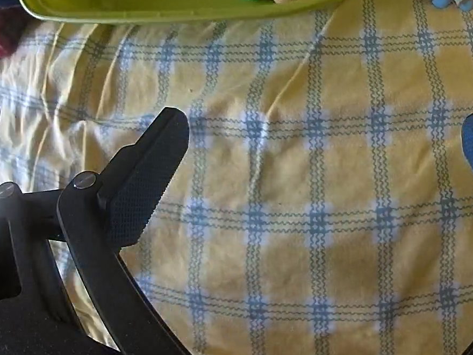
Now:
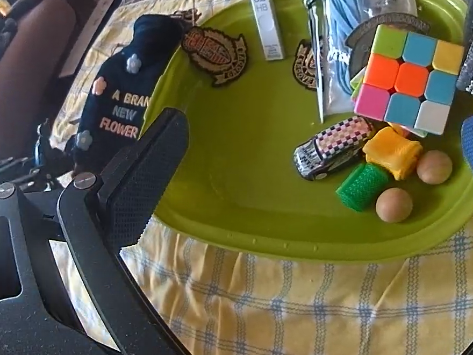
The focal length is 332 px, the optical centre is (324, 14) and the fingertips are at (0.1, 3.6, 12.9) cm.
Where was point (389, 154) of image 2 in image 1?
out of view
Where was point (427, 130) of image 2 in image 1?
out of view
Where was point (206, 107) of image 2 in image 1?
out of view
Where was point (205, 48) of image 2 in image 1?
out of view
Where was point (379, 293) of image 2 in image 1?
[271, 97]
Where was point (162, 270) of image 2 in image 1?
[32, 101]
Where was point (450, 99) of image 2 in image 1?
out of view
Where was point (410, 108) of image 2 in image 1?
out of view
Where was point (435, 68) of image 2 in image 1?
out of view
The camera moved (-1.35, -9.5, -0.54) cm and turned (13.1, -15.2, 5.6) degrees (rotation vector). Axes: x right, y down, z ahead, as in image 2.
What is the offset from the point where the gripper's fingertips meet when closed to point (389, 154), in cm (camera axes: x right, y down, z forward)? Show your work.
In image 1: out of view, so can't triangulate
Depth by eye: about 19.3 cm
Right of the camera: about 4.1 cm
Down from the camera: about 8.8 cm
From the fingertips = (right, down, depth) - fingertips = (4.1, 8.8, 19.3) - (0.1, 3.6, 12.9) = (4.0, 5.2, 6.4) cm
If I closed now, would that point be between the fingertips? no
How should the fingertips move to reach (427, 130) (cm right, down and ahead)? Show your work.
In image 1: out of view, so can't triangulate
Depth by eye: about 17.8 cm
Right of the camera: about 5.9 cm
Down from the camera: about 6.8 cm
From the fingertips = (right, down, depth) - fingertips = (5.9, 6.8, 17.8) - (0.1, 3.6, 12.9) = (5.8, 3.2, 4.9) cm
If I closed now, would that point be between the fingertips? no
